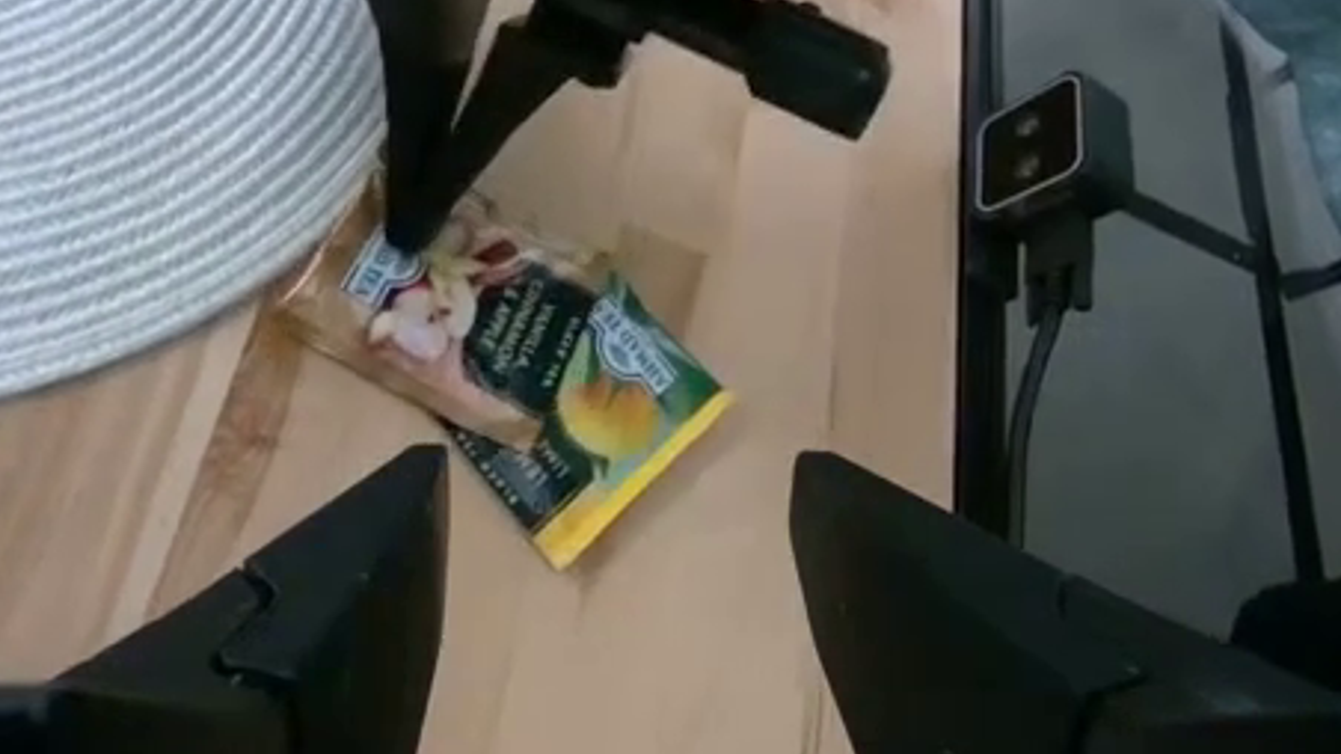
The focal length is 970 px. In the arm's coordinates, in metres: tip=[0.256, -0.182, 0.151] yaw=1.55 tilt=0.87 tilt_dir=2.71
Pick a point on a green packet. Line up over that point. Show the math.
Green packet: pixel (642, 399)
Going straight down, the gripper lands at: (337, 641)
Error right in the picture ~ 0.080 m
Error up in the picture ~ 0.071 m
Picture right, in the arm's axes = (cos(yaw), sin(yaw)) = (cos(1.55), sin(1.55)) = (0.021, 1.000)
Picture up, in the arm's axes = (-sin(yaw), cos(yaw)) = (-1.000, 0.021)
Move = error right * picture right + error up * picture up = 0.080 * (0.021, 1.000) + 0.071 * (-1.000, 0.021) = (-0.069, 0.081) m
Target = tip + move = (0.256, -0.182) + (-0.069, 0.081) = (0.187, -0.101) m
Distance to move = sqrt((-0.069)**2 + 0.081**2) = 0.106 m
Lined up already (within 0.02 m)? 0.106 >= 0.02, so no
